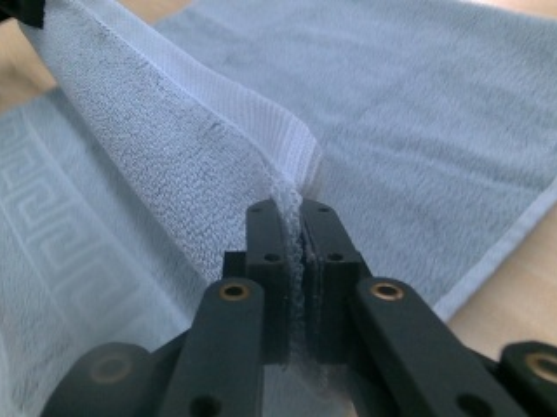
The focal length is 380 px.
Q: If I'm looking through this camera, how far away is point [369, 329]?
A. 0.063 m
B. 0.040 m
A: A
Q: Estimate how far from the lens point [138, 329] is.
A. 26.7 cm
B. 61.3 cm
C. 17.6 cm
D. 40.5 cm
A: C
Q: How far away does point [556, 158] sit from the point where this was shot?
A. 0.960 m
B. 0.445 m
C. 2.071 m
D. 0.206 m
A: D
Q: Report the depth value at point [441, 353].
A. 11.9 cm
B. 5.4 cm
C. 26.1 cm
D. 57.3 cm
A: B
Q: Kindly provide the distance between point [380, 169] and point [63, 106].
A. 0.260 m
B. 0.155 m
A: A
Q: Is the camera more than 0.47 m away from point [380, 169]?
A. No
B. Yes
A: A
